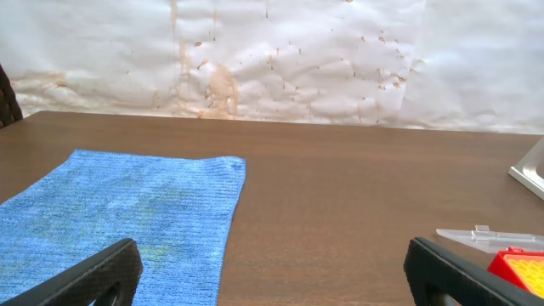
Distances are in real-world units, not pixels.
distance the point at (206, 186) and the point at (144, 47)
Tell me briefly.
roughly 35.9 cm
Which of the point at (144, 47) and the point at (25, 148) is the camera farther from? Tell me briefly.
The point at (144, 47) is further away.
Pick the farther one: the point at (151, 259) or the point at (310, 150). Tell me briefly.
I think the point at (310, 150).
